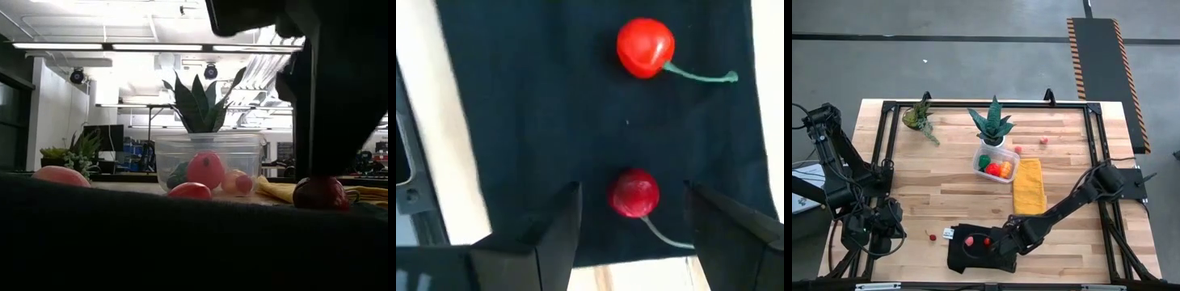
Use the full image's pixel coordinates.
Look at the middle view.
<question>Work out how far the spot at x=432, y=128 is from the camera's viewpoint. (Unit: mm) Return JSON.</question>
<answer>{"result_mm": 157}</answer>
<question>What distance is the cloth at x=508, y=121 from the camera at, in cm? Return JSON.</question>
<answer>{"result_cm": 13.7}</answer>
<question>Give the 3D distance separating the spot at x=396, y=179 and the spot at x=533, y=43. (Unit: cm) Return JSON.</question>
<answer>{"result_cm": 9.9}</answer>
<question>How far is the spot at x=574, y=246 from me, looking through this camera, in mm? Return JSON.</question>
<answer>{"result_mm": 93}</answer>
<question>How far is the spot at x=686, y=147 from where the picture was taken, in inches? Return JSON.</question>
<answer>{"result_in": 4.7}</answer>
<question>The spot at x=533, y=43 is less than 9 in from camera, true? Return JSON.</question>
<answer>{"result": true}</answer>
